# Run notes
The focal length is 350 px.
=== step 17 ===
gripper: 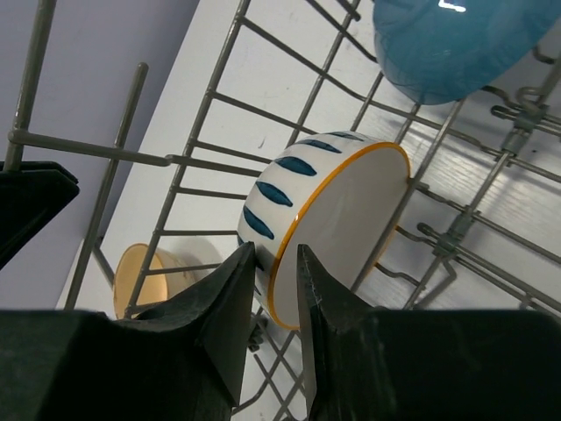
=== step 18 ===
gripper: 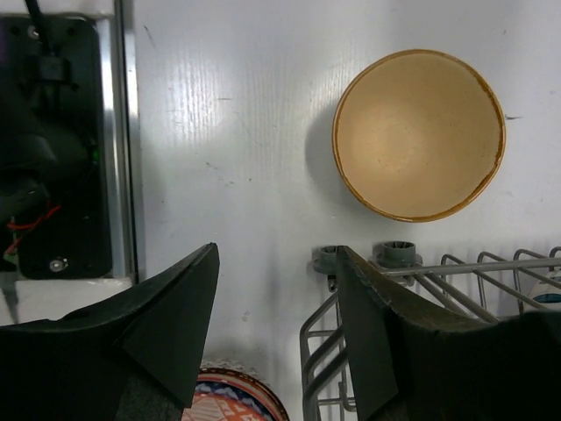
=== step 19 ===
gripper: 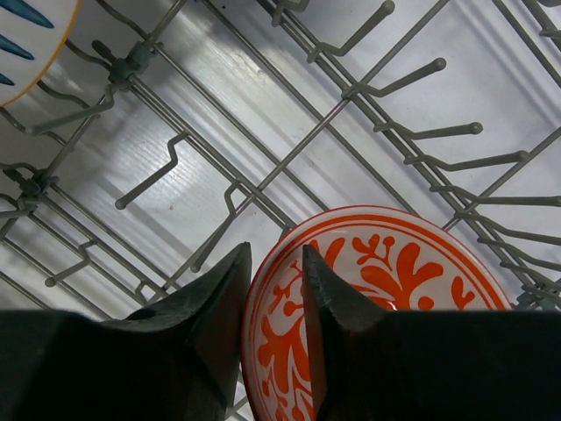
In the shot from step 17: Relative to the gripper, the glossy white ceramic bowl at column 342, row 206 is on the right.
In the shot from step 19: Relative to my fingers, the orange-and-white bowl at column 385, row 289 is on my right.
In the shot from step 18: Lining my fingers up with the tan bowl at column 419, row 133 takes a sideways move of 10.9 cm to the right.
